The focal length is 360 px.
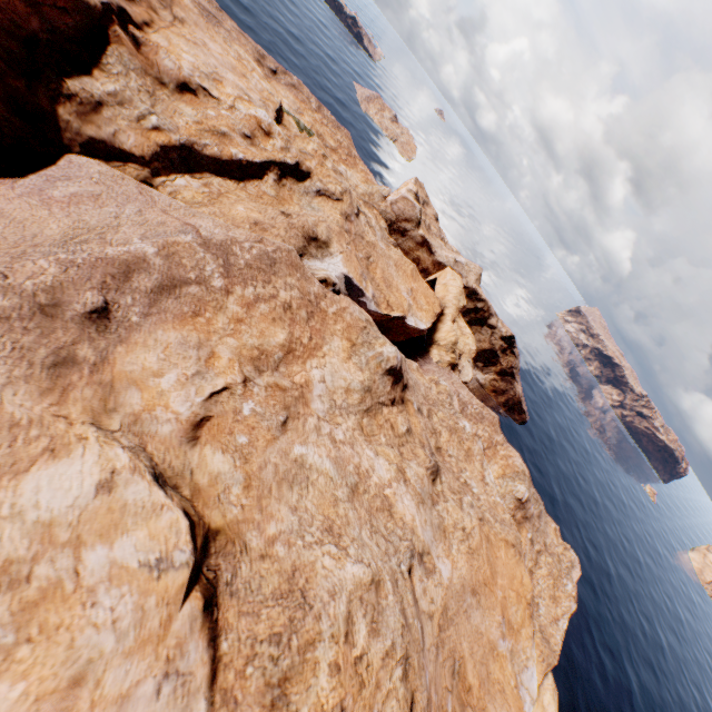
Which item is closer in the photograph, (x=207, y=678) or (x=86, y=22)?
(x=207, y=678)

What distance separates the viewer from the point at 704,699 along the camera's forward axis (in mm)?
76000

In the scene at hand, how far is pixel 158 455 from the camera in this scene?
14.6 metres

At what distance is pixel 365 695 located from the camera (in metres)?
14.0

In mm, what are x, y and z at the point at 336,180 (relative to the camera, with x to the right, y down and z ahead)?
(-2184, -19657, 39938)

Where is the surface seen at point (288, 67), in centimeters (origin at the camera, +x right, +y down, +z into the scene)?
(-1481, -6351, 7831)

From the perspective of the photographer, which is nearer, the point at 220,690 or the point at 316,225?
the point at 220,690

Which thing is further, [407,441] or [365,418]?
[407,441]

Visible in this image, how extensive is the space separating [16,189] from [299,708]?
82.5ft

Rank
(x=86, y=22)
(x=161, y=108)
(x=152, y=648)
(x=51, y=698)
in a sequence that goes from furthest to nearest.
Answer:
(x=161, y=108) > (x=86, y=22) > (x=152, y=648) > (x=51, y=698)

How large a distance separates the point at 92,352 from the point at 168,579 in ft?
29.8

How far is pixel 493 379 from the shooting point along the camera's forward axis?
70.0 m

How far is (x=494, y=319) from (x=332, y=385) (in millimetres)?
51144

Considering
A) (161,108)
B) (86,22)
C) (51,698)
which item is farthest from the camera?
(161,108)

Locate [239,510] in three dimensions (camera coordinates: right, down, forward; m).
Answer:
(-5.12, 6.78, 15.66)

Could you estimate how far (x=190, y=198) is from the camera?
2634 cm

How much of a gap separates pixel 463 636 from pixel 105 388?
77.0 ft

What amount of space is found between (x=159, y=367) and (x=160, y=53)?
91.7 ft

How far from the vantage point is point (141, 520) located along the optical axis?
12.1 m

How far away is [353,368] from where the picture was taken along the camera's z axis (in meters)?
26.2

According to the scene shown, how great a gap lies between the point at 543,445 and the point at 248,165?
3133 inches

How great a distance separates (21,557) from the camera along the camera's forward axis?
9.82 m

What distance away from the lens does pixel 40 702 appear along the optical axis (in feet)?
29.5
